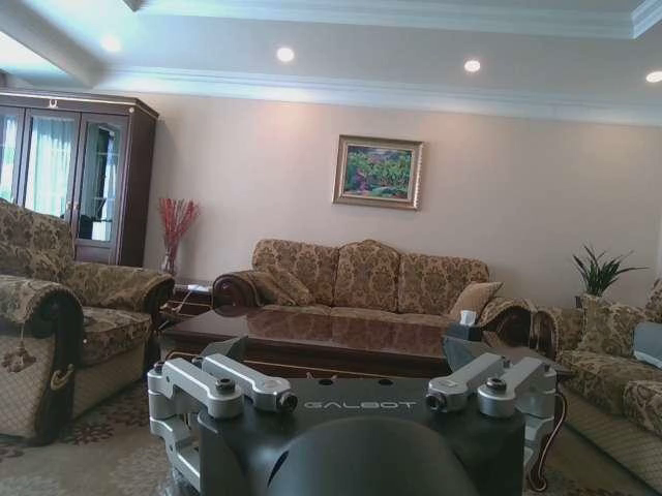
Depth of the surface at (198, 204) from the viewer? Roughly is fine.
Roughly 384cm from the viewpoint.
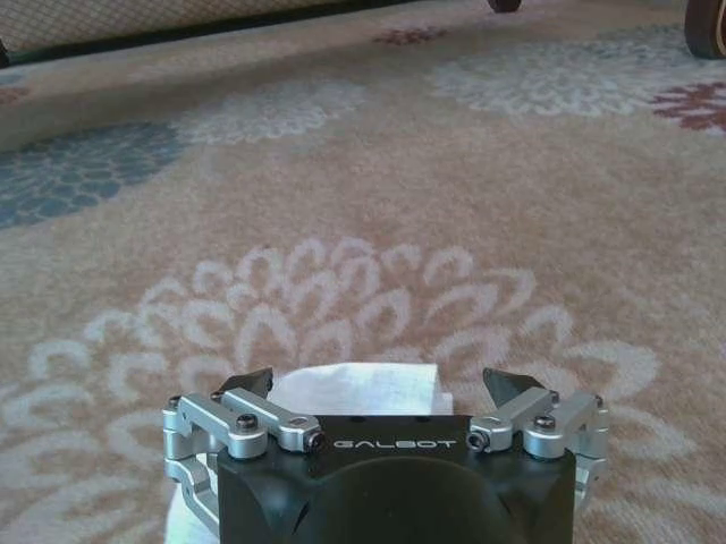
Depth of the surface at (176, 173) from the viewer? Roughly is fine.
Roughly 57cm from the viewpoint.
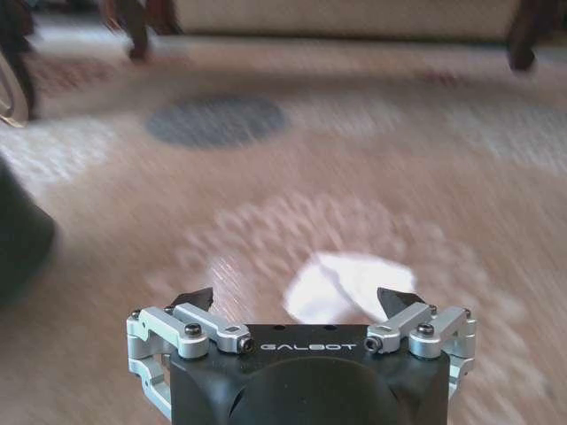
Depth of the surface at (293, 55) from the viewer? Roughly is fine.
Roughly 151cm from the viewpoint.
